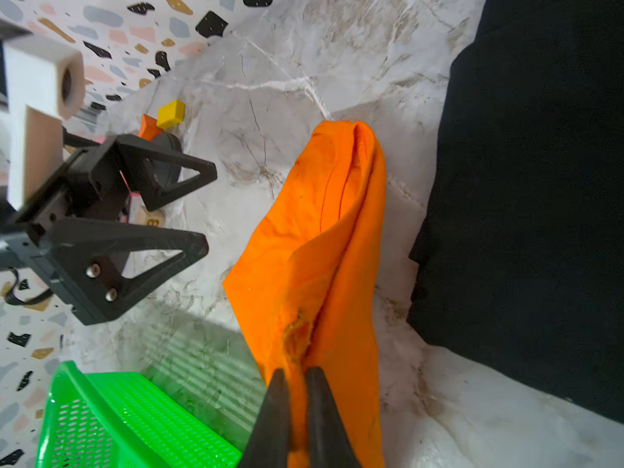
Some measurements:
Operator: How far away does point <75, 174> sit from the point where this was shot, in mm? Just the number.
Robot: 165
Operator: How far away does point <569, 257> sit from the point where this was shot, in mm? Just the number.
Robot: 143
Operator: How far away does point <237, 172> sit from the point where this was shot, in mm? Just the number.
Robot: 328
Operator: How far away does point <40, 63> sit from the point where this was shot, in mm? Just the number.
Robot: 118
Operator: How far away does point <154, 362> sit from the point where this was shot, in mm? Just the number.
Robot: 384
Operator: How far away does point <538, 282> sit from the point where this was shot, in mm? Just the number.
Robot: 147
